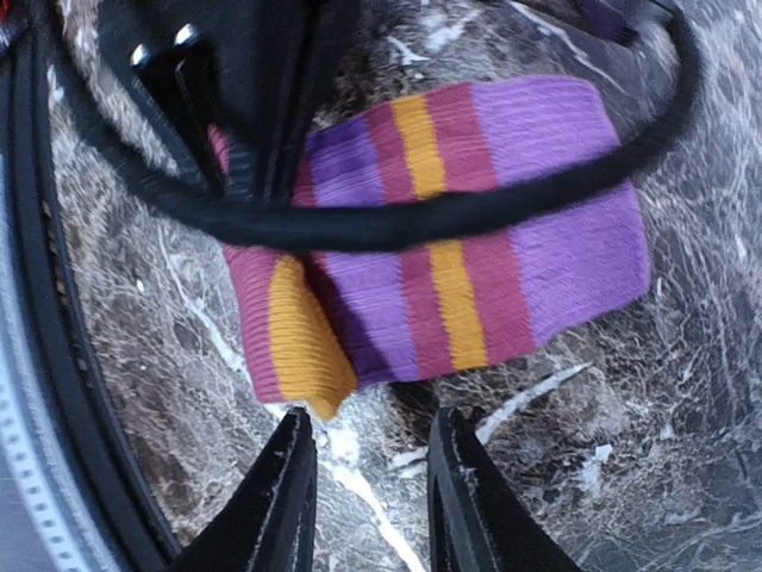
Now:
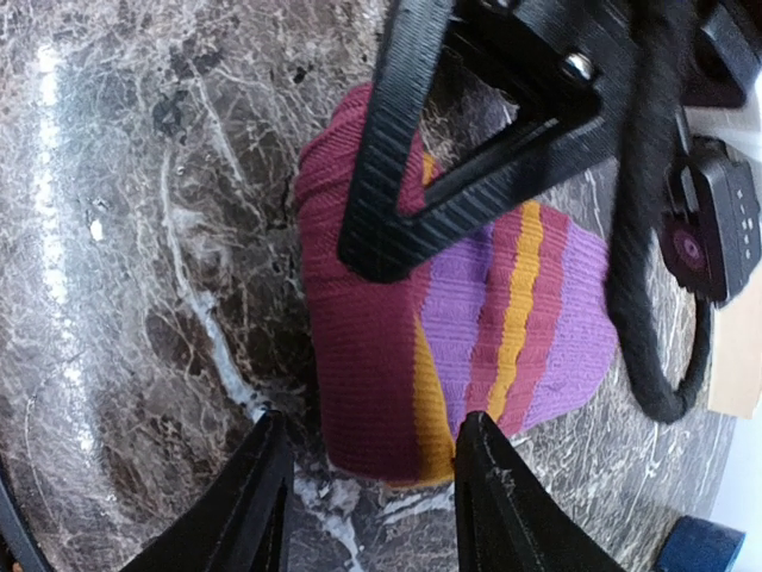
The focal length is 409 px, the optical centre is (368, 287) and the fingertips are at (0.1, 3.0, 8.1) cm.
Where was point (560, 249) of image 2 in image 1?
[470, 119]
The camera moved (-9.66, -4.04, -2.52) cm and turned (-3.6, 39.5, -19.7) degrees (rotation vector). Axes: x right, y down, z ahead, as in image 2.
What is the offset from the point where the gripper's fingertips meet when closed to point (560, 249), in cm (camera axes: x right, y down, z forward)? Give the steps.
Same point in image 1: (470, 119)
Lens distortion: significant, but it mostly cancels in the depth
Without the rotation = (470, 119) rotated by (3.6, -39.5, 19.7) degrees = (240, 79)
Disparity in x = 240 - 560 = -320 px
Pixels from centre = 240 - 368 = -128 px
Depth = (focal length × move right - pixels from centre × move ahead) / disparity = (409 × (-9.66) - (-128) × (-2.52)) / (-320) = (-3950.94 - 322.56) / (-320) = -4273.5 / (-320) = 13.4 cm
Right of the camera ≈ 6.8 cm
Down from the camera ≈ -1.3 cm
From the fingertips = (right, down, depth) - fingertips = (6.8, -1.3, 13.4) - (0.1, 3.0, 8.1) = (6.7, -4.3, 5.3) cm
Between the fingers? no
